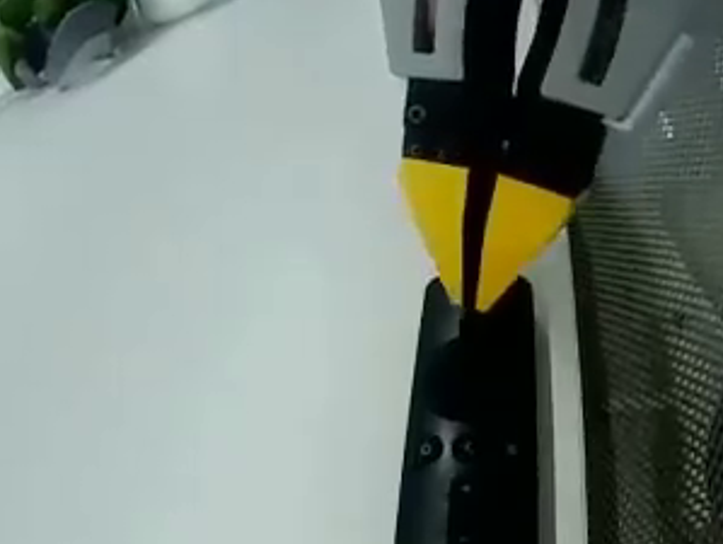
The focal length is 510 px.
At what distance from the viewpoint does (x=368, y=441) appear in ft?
0.501

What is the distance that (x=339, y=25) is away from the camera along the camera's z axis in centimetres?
44.2

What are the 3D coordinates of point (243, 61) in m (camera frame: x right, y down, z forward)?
(-0.108, -0.183, 0.409)

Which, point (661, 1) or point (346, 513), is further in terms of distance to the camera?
point (346, 513)

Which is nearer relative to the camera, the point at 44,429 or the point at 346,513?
the point at 346,513

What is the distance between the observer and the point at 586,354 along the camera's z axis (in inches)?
7.45

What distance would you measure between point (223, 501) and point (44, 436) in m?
0.094

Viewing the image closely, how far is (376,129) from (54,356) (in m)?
0.204

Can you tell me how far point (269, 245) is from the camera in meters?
0.226

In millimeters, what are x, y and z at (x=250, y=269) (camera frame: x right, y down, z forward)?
(-48, -2, 217)

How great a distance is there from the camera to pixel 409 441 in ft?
0.464

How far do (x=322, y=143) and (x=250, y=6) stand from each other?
408mm

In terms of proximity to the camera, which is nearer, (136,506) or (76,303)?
(136,506)

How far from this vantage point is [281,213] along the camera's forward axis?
241 mm

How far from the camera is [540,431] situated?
14.4cm

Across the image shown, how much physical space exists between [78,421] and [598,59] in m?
0.212

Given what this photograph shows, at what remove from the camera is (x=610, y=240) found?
216 mm
